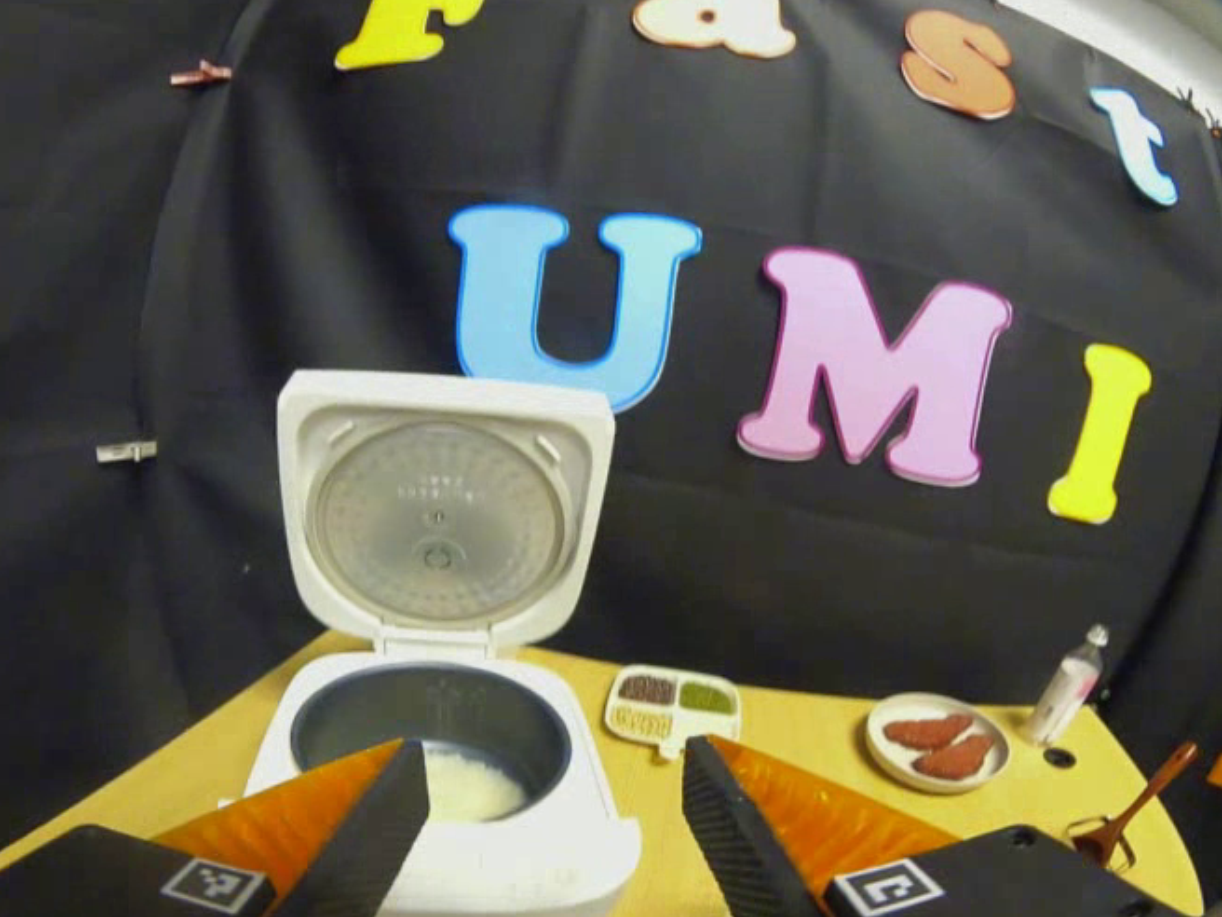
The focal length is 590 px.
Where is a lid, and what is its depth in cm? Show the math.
Pixel: (442, 468)
Opposite edges: (284, 503), (596, 515)
Size in the image = √((596 - 284)² + (515 - 503)²) = 312 px
Actual size ≈ 23.6 cm
Distance from the camera = focal length × actual size / size in the image = 590 × 23.6 / 312 = 44.6 cm
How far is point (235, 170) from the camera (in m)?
0.73
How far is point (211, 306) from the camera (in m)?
0.78
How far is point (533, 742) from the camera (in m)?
0.42
